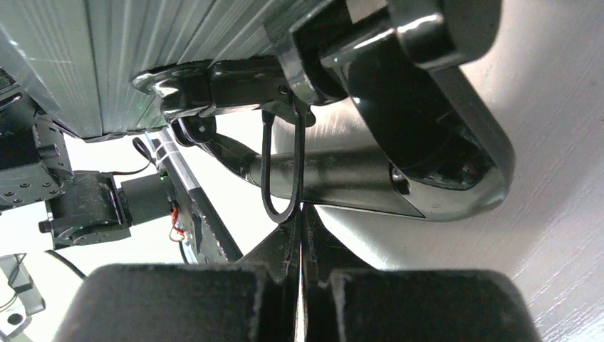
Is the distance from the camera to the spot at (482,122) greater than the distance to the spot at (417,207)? no
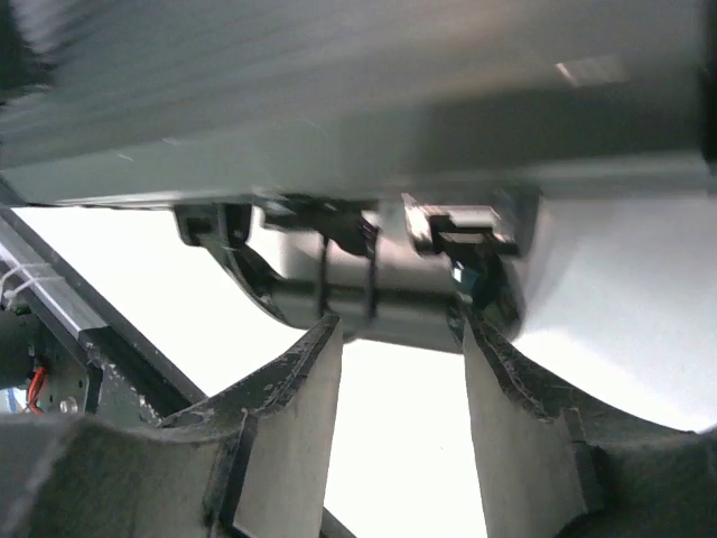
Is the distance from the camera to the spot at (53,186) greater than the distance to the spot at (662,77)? yes
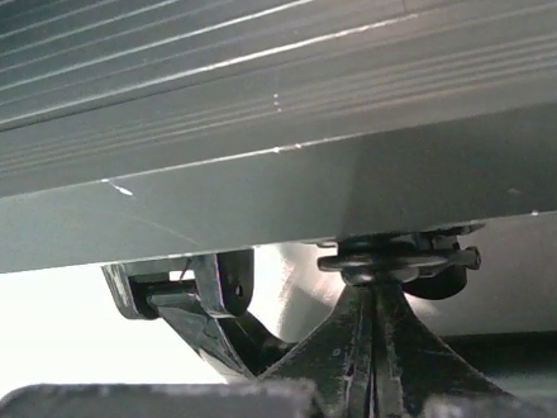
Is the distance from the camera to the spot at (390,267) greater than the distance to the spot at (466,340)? no
